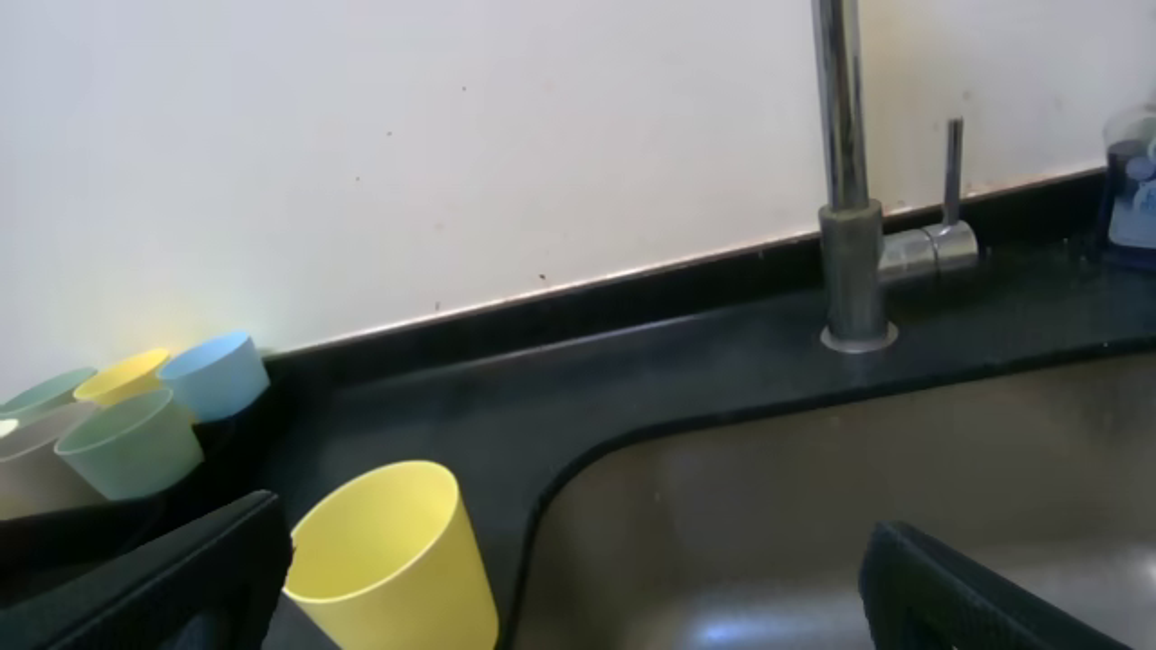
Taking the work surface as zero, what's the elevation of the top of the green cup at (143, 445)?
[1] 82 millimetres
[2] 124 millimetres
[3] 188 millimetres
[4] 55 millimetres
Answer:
[1] 82 millimetres
